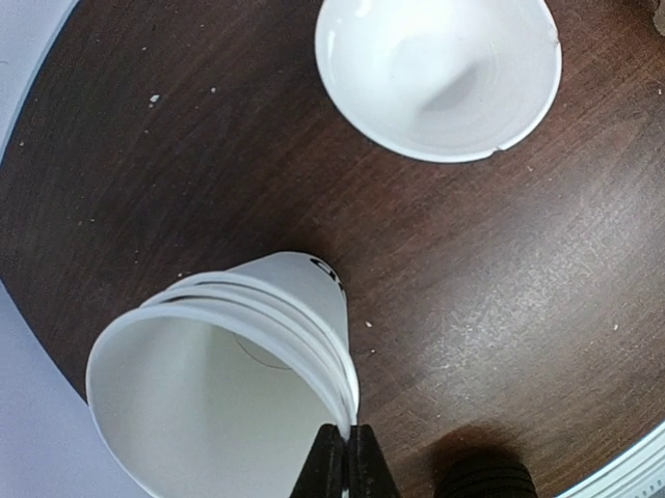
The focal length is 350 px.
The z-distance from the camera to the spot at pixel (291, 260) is 20.8 cm.
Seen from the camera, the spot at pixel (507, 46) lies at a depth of 14.8 cm.
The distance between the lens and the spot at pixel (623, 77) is 16.5 cm.
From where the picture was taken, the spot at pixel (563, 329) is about 21.8 cm away.
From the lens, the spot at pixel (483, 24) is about 15.3 cm away.
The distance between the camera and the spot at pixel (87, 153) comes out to 24.8 cm.
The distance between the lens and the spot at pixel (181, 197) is 24.2 cm.
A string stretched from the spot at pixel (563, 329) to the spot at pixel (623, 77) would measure 18.9 cm.
